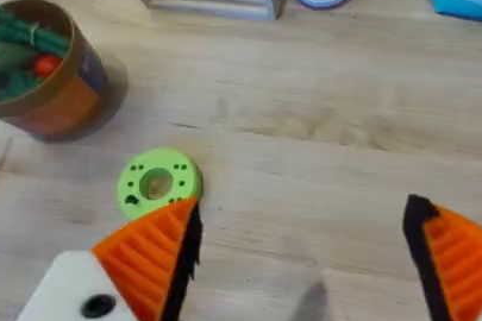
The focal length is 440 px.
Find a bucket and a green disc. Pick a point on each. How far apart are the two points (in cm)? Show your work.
Bucket: at (57, 108), depth ≈ 46.5 cm
Green disc: at (161, 177), depth ≈ 48.8 cm
Gap across the image ≈ 12.7 cm
Depth gap = 48.8 − 46.5 = 2.3 cm
Total distance = √(gap across the image² + depth gap²) = √(12.7² + 2.3²) = 12.9 cm
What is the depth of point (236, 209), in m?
0.468
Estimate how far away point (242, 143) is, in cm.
49.5
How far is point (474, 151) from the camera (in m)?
0.463
